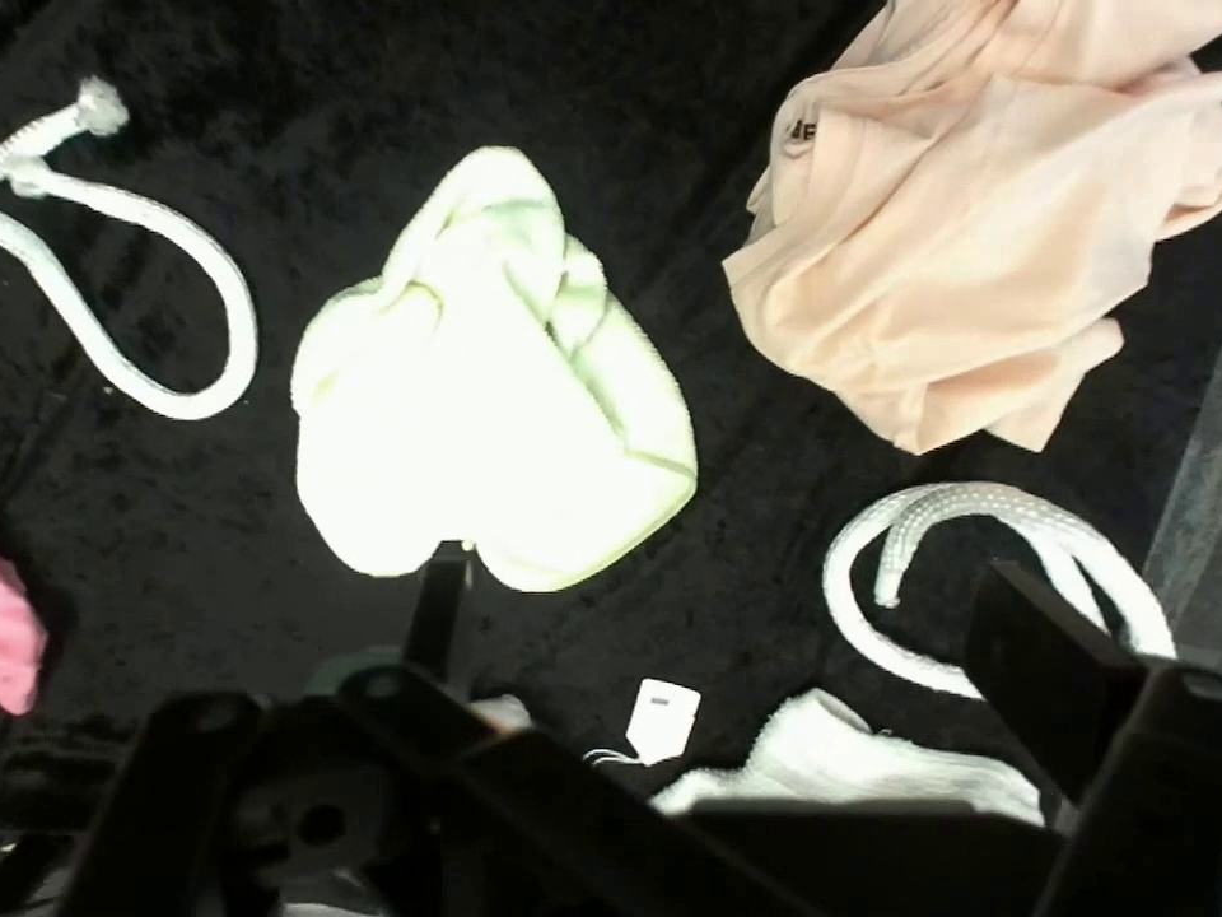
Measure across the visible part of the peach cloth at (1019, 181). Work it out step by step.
Actual size ≈ 15.4 cm
Edge pixels: (846, 49), (1147, 278)
Apparent size = √((1147 − 846)² + (278 − 49)²) = 378 px
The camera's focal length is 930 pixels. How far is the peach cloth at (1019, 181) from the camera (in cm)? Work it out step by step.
Distance from the camera = focal length × actual size ÷ apparent size = 930 × 15.4 ÷ 378 = 37.9 cm
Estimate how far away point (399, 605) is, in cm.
52.3
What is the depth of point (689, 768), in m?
0.537
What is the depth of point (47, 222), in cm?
46.9
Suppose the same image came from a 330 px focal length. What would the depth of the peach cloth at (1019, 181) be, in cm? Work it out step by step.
Distance from the camera = focal length × actual size ÷ apparent size = 330 × 15.4 ÷ 378 = 13.4 cm
